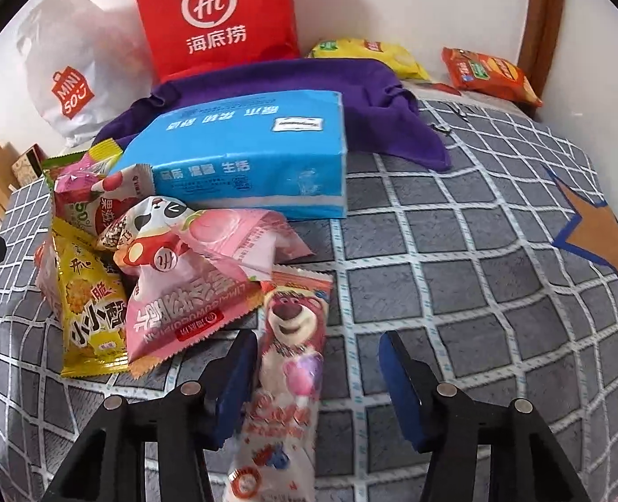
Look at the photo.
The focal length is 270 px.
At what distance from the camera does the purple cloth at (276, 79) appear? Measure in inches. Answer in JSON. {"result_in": 13.2}
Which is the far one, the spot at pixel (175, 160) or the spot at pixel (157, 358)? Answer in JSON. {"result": "spot at pixel (175, 160)"}
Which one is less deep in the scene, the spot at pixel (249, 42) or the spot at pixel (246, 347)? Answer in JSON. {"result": "spot at pixel (246, 347)"}
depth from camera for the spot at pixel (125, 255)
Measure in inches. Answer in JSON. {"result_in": 4.5}
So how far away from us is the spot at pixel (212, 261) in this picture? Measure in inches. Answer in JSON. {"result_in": 4.5}
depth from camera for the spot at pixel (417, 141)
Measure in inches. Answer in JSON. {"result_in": 7.7}
